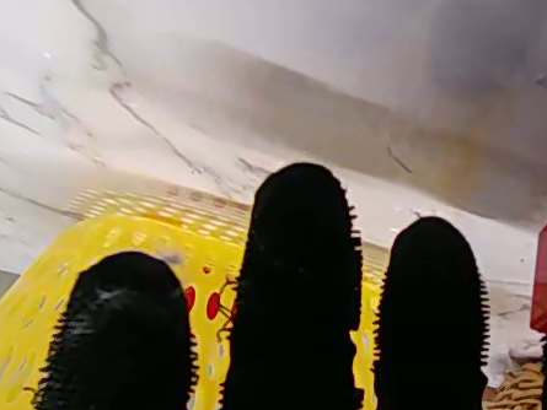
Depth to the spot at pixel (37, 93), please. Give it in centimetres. Maybe 14 centimetres.
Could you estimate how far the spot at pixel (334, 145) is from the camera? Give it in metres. The camera is 0.13 metres from the spot at pixel (334, 145).
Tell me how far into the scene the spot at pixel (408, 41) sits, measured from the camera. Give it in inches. Around 4 inches.
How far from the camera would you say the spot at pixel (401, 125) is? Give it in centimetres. 11 centimetres or so.
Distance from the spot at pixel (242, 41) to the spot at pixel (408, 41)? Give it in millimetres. roughly 25 millimetres
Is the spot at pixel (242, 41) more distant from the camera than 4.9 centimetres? Yes
